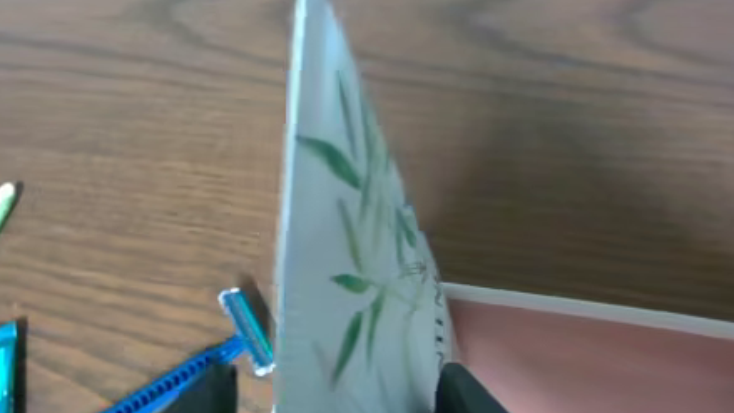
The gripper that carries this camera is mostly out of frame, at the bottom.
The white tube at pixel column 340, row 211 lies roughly 3.8 cm from the fingertips.
